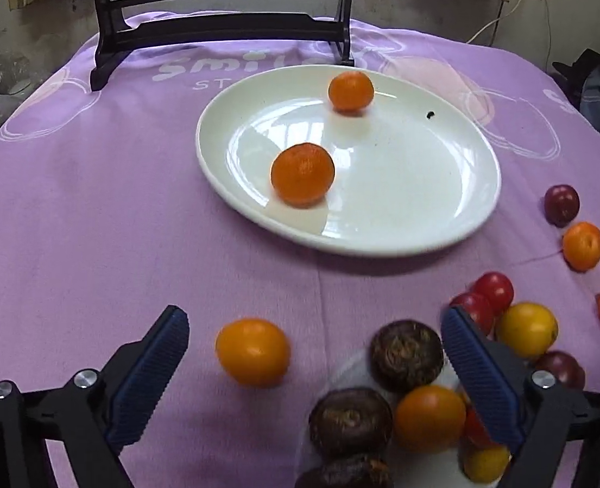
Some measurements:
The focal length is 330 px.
1. Is it the case that the spot at pixel x=257, y=416 is closer to the camera than the spot at pixel x=262, y=220? Write 1 for yes and 0 for no.
1
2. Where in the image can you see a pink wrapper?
not in the image
3. Pick the nearer of the spot at pixel x=238, y=120 and the small orange fruit located at x=252, y=351.
small orange fruit located at x=252, y=351
4. Locate a dark red plum and estimate the distance from the camera (cm).
x=562, y=205, 23 cm
